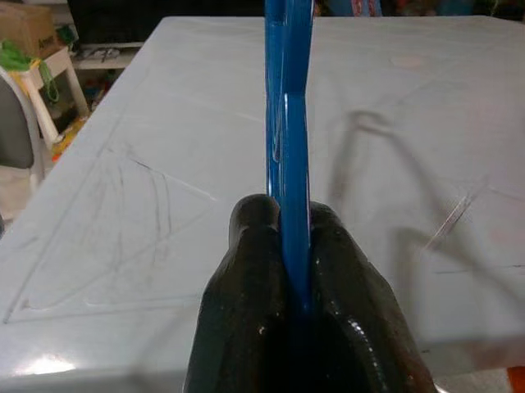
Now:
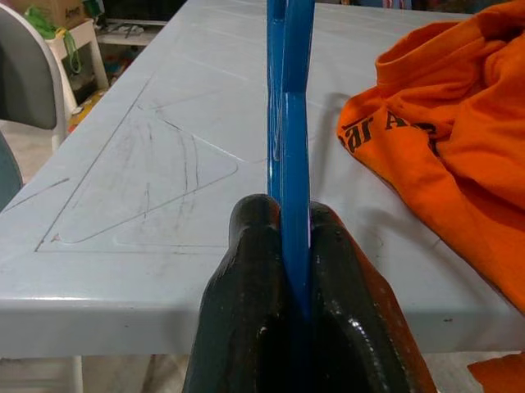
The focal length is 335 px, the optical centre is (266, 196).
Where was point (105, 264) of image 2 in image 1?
[77, 329]
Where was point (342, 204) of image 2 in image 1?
hidden
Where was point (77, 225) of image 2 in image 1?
[47, 288]
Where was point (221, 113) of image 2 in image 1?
[192, 147]
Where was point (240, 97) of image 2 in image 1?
[212, 128]
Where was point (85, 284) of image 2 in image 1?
[56, 354]
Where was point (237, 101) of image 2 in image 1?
[208, 133]
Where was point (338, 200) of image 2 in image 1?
hidden
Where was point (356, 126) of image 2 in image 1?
moved
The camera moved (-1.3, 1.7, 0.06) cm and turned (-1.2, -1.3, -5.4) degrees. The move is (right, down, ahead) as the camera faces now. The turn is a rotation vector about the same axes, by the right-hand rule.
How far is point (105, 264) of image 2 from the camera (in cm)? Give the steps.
In image 1: (77, 329)
Lens distortion: small
Corrected for the turn = (77, 329) rotated by (1.2, 1.3, 5.4) degrees = (77, 302)
Disparity in y = 302 − 264 = 38 px
Pixels from centre = 302 − 196 = 106 px
Depth = (focal length × move down − pixels from centre × move ahead) ÷ disparity = (335 × 1.7 − 106 × 0.06) ÷ 38 = (569.5 − 6.36) ÷ 38 = 563.14 ÷ 38 = 14.8 cm
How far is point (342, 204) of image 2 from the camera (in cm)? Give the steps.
In image 1: hidden, so can't triangulate
Estimated depth ≈ 19.4 cm
